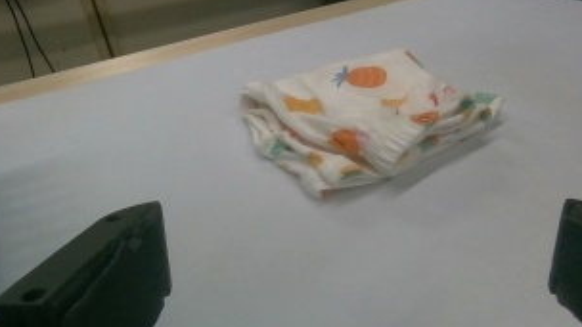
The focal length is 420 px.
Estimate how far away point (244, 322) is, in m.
0.18
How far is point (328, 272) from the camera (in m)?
0.20
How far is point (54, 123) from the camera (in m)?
0.31
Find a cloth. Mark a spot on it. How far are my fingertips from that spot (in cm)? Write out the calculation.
Where the fingertips would meet: at (353, 218), depth ≈ 11.4 cm
Cloth: at (360, 136), depth ≈ 23.6 cm
Ahead = object depth - fingertip depth = 23.6 - 11.4 = 12.2 cm
Right of the fingertips ≈ 1.4 cm
Down from the fingertips ≈ -3.9 cm
Total distance = √(ahead² + right² + down²) = √(12.2² + 1.4² + (-3.9)²) = 12.9 cm
